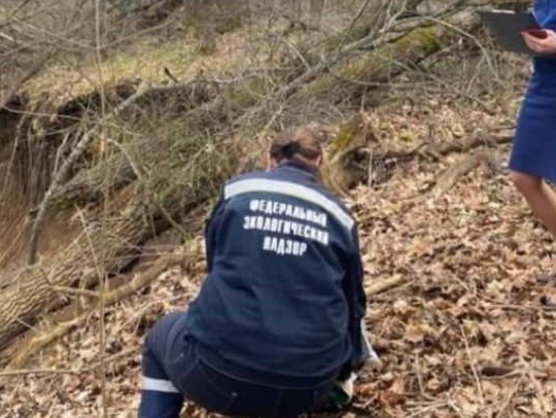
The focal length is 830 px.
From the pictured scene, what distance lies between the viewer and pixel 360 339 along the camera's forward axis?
355cm

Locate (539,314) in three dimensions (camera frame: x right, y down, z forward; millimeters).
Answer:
(1262, 509, 4031)

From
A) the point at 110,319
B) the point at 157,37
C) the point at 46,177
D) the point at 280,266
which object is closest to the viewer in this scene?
the point at 280,266

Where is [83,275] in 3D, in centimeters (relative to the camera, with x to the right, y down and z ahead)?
(-150, 51, 644)

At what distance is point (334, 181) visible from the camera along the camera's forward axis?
652 cm

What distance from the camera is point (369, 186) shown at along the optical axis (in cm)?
648

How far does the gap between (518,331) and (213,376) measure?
1.60m

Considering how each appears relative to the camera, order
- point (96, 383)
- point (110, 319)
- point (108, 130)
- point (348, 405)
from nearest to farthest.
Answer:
1. point (348, 405)
2. point (96, 383)
3. point (110, 319)
4. point (108, 130)

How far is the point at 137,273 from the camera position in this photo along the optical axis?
641 cm

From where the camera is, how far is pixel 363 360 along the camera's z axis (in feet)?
12.3

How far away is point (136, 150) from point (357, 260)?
156 inches

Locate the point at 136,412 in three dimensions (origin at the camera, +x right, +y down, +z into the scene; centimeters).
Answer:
(-71, 102, 424)

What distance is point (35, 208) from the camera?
28.0 ft

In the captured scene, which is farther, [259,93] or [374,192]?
[259,93]

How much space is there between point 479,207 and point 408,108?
229cm

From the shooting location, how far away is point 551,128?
12.0 ft

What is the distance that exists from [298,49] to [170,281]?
334 cm

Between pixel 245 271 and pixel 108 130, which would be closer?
pixel 245 271

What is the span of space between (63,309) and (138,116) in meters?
2.44

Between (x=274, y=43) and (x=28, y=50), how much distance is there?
3376mm

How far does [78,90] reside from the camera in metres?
9.22

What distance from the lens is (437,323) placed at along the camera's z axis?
416 centimetres

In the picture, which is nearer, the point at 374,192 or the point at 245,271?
the point at 245,271
